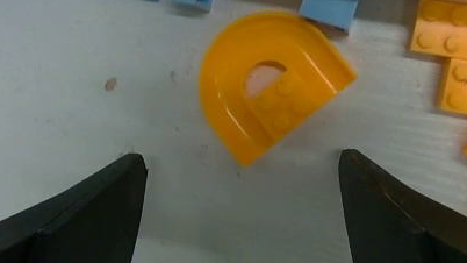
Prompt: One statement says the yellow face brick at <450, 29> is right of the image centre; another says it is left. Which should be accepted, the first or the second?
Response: The first.

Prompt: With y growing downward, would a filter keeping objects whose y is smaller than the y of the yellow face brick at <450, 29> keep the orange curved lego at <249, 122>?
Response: No.

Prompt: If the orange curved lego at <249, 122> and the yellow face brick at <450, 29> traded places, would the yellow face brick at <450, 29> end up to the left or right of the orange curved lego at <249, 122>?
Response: Left.

